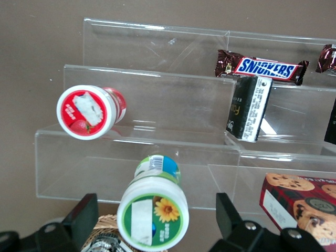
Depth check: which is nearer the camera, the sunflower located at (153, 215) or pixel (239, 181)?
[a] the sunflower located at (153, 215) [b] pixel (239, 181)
[a]
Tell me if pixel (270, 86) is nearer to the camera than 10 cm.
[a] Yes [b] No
[b]
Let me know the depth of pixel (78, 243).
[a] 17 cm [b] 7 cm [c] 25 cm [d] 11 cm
[d]
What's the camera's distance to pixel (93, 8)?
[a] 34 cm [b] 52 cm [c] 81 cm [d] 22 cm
[a]
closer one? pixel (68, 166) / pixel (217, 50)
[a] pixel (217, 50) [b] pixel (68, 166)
[b]
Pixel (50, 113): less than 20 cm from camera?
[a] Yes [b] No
[b]
